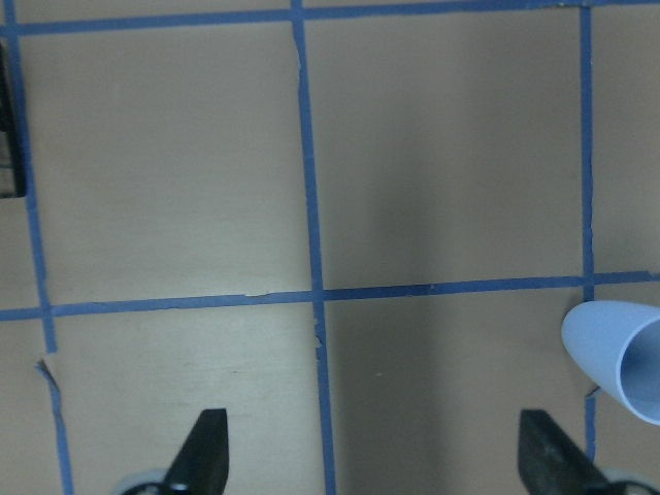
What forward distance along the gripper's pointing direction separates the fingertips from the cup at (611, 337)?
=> approximately 0.181 metres
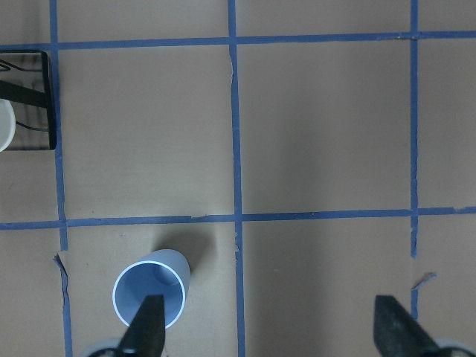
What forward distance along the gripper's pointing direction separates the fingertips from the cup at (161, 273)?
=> approximately 0.303 metres
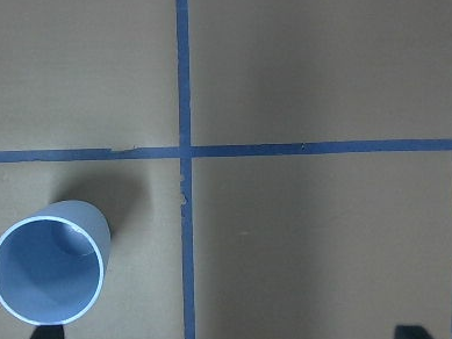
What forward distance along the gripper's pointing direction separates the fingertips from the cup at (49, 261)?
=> approximately 0.284 metres
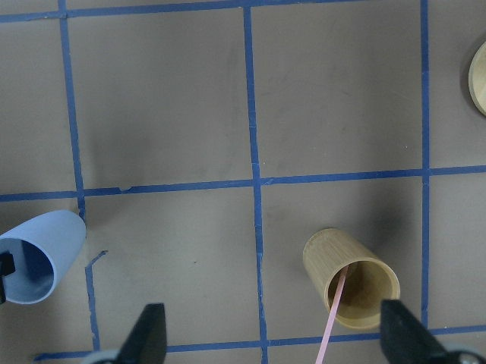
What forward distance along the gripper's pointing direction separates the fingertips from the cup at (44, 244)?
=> approximately 0.207 metres
